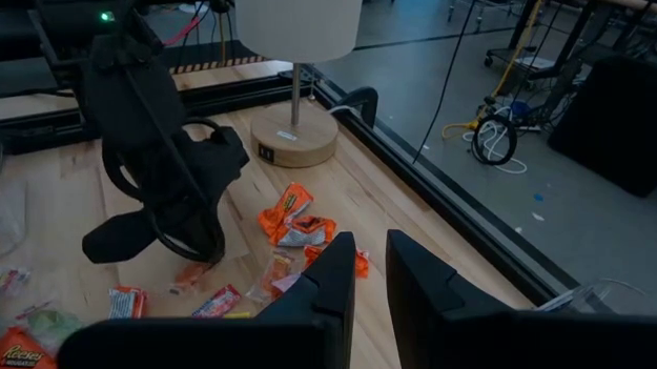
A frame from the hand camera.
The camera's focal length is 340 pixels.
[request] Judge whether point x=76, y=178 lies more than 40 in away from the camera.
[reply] No.
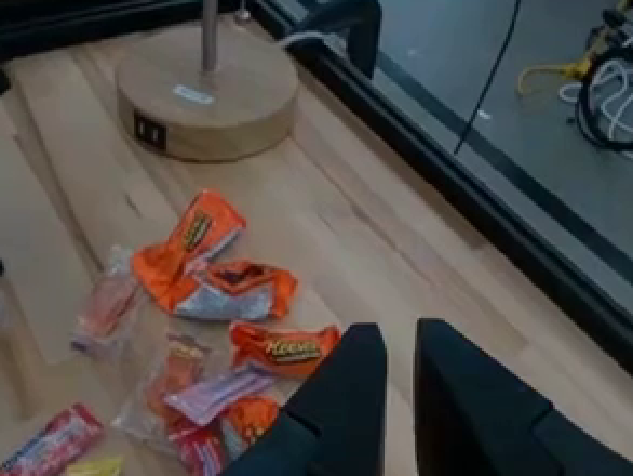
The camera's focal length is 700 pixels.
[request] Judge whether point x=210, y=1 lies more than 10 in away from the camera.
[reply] Yes.
